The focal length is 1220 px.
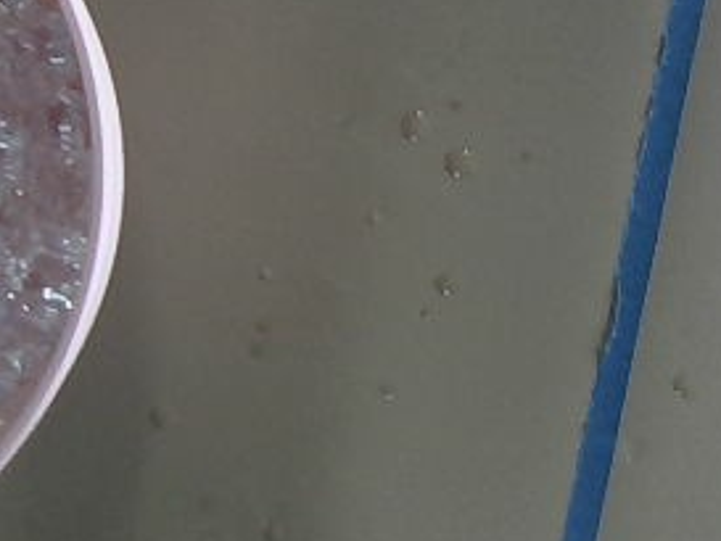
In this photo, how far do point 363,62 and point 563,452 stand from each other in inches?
5.18

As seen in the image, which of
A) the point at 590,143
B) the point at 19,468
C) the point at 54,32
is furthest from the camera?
the point at 19,468

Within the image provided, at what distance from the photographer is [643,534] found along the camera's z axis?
0.366 metres

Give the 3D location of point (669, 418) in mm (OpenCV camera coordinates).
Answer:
(93, 45, 363)

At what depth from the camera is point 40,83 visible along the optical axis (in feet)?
1.102

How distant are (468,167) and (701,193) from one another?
2.76 inches

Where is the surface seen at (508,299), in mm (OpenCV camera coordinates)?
(44, 9, 364)

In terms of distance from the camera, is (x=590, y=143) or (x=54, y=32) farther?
(x=590, y=143)

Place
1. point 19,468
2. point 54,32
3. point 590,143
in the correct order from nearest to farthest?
point 54,32, point 590,143, point 19,468

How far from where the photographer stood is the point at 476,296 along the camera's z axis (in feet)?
1.198

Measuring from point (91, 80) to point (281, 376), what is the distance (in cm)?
12.7

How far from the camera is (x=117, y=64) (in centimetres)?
37.1

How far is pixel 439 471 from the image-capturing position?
37.1cm

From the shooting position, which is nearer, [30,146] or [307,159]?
[30,146]

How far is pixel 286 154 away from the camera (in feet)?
1.205

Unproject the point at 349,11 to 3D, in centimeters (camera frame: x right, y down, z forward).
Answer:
(-0.3, -7.7, 36.2)

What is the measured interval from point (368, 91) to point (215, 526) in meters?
0.138

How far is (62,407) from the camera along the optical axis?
38.1cm

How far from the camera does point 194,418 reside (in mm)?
377

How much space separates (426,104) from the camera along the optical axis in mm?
362

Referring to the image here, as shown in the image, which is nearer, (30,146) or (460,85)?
(30,146)

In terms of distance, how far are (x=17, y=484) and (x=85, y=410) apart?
30 millimetres

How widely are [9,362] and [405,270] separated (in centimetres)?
11.2
